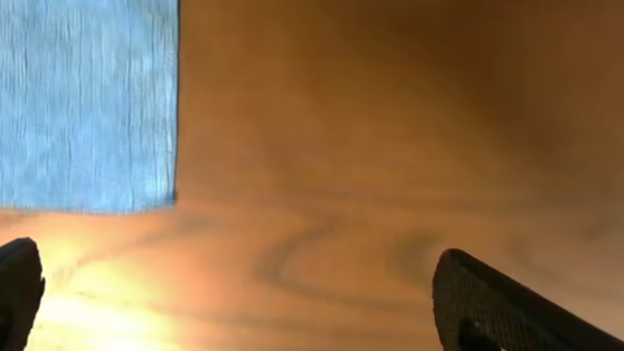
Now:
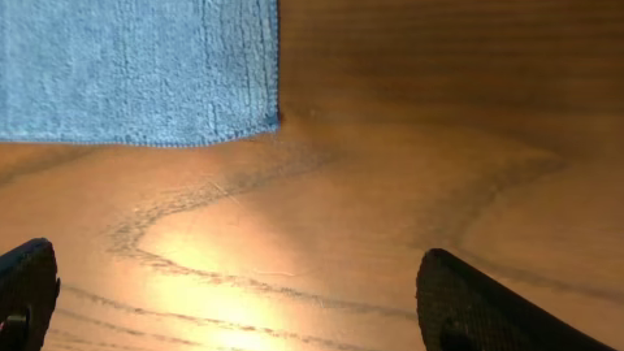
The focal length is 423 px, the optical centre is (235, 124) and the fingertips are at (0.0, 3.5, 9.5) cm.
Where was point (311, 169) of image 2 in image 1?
[195, 232]
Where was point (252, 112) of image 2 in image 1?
[158, 192]
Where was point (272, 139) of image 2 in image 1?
[169, 213]
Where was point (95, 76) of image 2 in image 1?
[45, 161]
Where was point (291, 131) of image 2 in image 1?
[182, 208]
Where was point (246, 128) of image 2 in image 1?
[153, 201]
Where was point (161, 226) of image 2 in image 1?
[88, 270]
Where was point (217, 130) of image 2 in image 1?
[134, 202]
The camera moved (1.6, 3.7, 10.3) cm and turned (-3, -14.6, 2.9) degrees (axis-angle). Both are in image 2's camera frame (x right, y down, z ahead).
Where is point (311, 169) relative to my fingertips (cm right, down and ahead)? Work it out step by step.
In image 1: (195, 232)
Lens distortion: small
Corrected for the turn = (195, 232) rotated by (3, 14.6, -2.9) degrees = (308, 209)
Parallax in y = 209 − 169 = 40 px
Pixels from centre = 209 − 124 = 85 px
Depth = (focal length × move down − pixels from centre × move ahead) ÷ parallax = (423 × 3.7 − 85 × 10.3) ÷ 40 = (1565.1 − 875.5) ÷ 40 = 689.6 ÷ 40 = 17.2 cm
Right of the camera = (x − centre x) × depth ÷ focal length = (311 − 235) × 17.2 ÷ 423 = 3.1 cm
Down from the camera = (y − centre y) × depth ÷ focal length = (169 − 124) × 17.2 ÷ 423 = 1.8 cm
From the fingertips = (right, down, depth) − fingertips = (3.1, 1.8, 17.2) − (0.0, 3.5, 9.5) = (3.1, -1.7, 7.7) cm
Would closing now pinch that exact spot? no
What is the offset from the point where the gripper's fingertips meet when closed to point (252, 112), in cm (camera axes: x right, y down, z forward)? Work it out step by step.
In image 1: (158, 192)
Lens distortion: small
Corrected for the turn = (158, 192) rotated by (3, 14.6, -2.9) degrees = (270, 170)
Parallax in y = 170 − 112 = 58 px
Pixels from centre = 170 − 124 = 46 px
Depth = (focal length × move down − pixels from centre × move ahead) ÷ parallax = (423 × 3.7 − 46 × 10.3) ÷ 58 = (1565.1 − 473.8) ÷ 58 = 1091.3 ÷ 58 = 18.8 cm
Right of the camera = (x − centre x) × depth ÷ focal length = (252 − 235) × 18.8 ÷ 423 = 0.8 cm
Down from the camera = (y − centre y) × depth ÷ focal length = (112 − 124) × 18.8 ÷ 423 = -0.5 cm
From the fingertips = (right, down, depth) − fingertips = (0.8, -0.5, 18.8) − (0.0, 3.5, 9.5) = (0.8, -4.0, 9.3) cm
Would closing now pinch that exact spot? no
